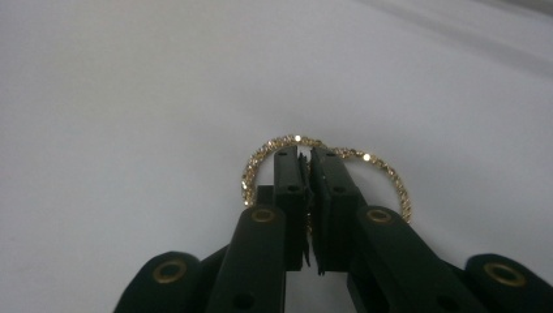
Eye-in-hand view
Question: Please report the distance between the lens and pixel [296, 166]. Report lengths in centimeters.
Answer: Approximately 9.1 cm.

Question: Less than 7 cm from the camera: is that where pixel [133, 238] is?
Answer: No.

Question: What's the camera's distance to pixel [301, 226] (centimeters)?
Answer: Approximately 7.9 cm.

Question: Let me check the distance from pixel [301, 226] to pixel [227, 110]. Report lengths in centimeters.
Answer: Approximately 8.1 cm.

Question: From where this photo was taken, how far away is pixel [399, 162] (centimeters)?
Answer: Approximately 11.9 cm.

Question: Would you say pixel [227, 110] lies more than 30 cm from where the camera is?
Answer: No.

